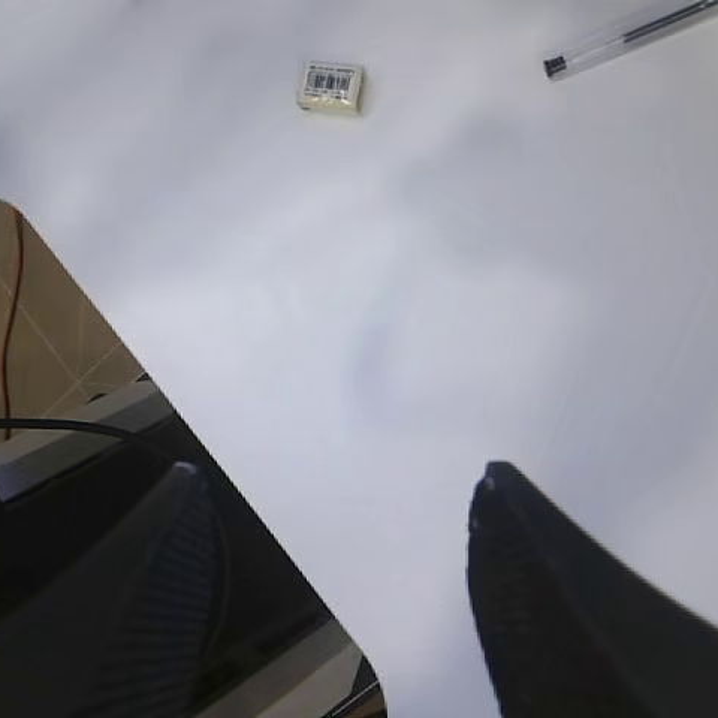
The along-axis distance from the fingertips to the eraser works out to 30 cm.
